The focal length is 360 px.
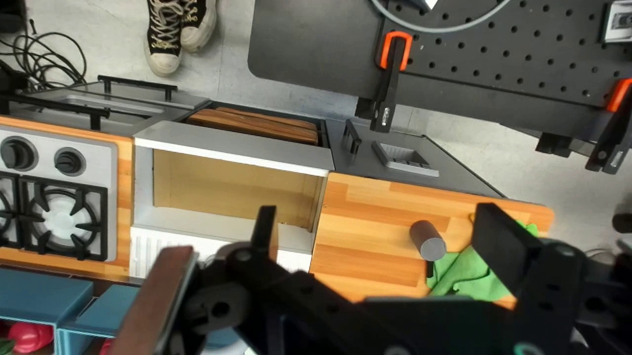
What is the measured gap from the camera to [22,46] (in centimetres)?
114.8

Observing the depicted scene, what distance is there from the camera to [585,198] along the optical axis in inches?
52.54

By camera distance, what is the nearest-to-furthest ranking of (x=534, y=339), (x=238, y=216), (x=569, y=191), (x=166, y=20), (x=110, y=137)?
1. (x=534, y=339)
2. (x=110, y=137)
3. (x=238, y=216)
4. (x=166, y=20)
5. (x=569, y=191)

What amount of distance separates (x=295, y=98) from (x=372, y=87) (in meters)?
0.80

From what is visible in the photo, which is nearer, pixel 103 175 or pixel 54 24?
pixel 103 175

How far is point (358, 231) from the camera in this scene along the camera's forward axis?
66.8 cm

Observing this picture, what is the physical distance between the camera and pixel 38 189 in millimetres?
623

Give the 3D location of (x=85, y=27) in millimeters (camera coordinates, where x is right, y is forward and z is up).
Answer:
(-724, 1133, 474)

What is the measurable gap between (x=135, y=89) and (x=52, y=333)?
0.72 metres

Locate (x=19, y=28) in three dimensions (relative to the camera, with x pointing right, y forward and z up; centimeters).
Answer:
(-91.3, 111.3, 46.2)

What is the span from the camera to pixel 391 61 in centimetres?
40.9

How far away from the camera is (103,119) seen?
71.0 cm

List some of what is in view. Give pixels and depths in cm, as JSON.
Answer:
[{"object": "towel", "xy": [469, 275], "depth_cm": 67.0}]

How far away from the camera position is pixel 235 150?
2.233 ft

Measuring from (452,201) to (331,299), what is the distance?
1.966 ft

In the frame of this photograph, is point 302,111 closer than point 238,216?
No

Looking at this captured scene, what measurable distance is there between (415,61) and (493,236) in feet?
1.03

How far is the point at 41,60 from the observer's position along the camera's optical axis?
1155mm
